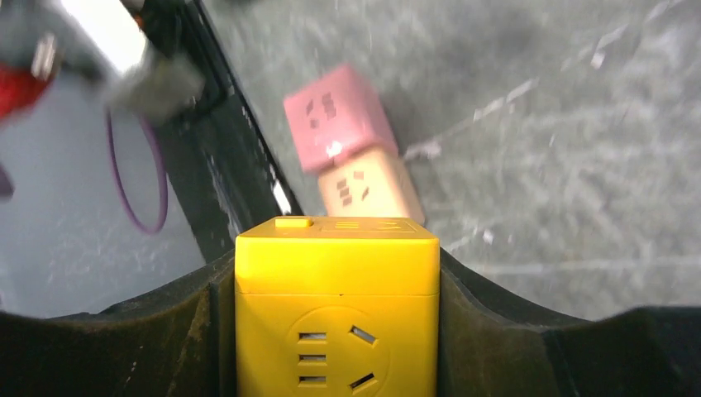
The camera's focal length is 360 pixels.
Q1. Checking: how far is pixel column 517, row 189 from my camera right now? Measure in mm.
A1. around 264 mm

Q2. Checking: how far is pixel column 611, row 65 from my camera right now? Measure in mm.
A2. around 240 mm

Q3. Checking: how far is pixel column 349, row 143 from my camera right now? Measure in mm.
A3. around 241 mm

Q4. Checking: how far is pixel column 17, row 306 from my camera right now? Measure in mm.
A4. around 501 mm

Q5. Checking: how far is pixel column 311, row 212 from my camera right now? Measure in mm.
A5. around 328 mm

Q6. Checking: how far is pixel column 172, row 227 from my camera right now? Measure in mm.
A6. around 388 mm

